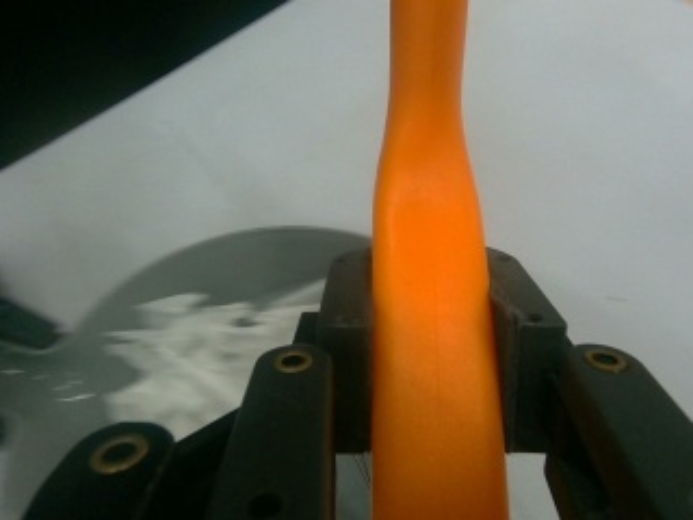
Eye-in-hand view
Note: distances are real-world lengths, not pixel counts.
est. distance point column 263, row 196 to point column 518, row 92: 16.3 cm
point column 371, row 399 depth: 8.0 cm
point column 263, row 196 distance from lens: 27.5 cm
